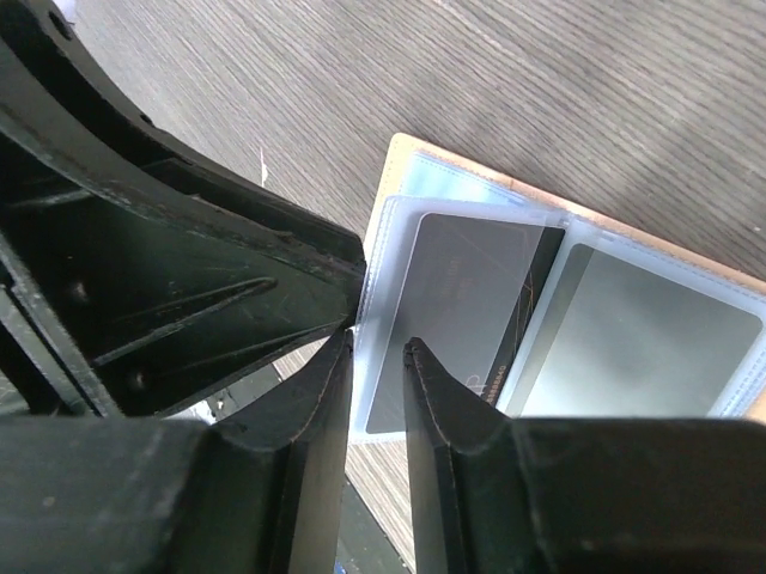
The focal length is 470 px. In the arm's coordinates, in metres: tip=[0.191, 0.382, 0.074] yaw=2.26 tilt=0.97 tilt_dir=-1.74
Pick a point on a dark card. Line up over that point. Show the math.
Dark card: pixel (461, 299)
Where the gripper would land: (375, 342)
Gap right in the image ≈ 0.018 m
Gap up in the image ≈ 0.015 m
Image right, in the arm's axes = (cos(yaw), sin(yaw)) = (cos(2.26), sin(2.26)) = (-0.636, 0.772)
Image up, in the arm's axes = (-sin(yaw), cos(yaw)) = (-0.772, -0.636)
Move = gap right · image right + gap up · image up = 0.018 · (-0.636, 0.772) + 0.015 · (-0.772, -0.636) = (-0.023, 0.004) m
Target = tip + move = (0.191, 0.382) + (-0.023, 0.004) = (0.168, 0.386) m
Distance to move = √((-0.023)² + 0.004²) = 0.023 m
Lined up before the move (within 0.02 m)? 0.023 ≥ 0.02, so no
